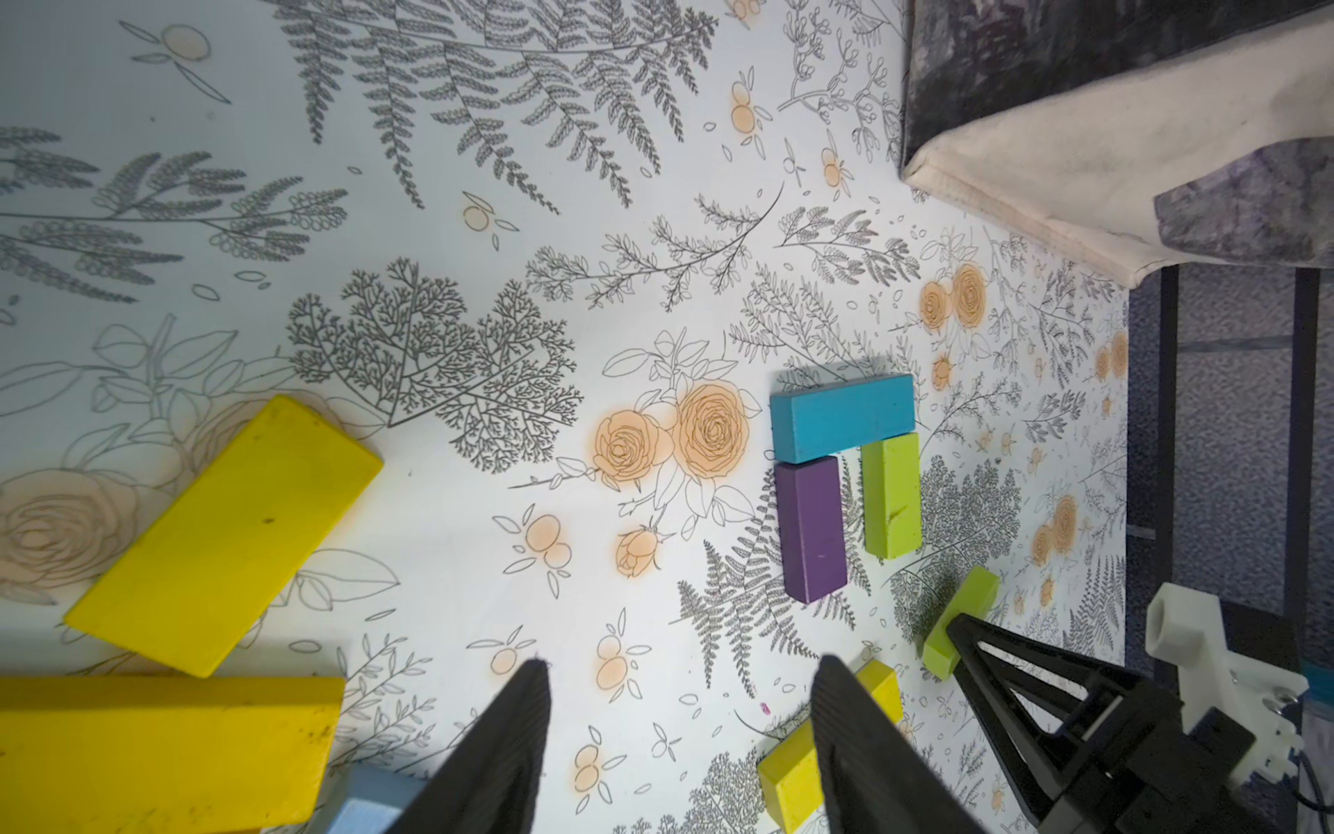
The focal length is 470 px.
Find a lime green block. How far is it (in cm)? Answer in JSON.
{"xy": [891, 476], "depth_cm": 24.5}
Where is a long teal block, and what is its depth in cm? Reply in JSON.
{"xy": [836, 418], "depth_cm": 22.2}
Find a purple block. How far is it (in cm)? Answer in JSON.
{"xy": [803, 481], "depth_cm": 21.2}
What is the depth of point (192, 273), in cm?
11.9
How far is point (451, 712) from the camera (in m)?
0.153
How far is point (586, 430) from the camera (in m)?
0.174
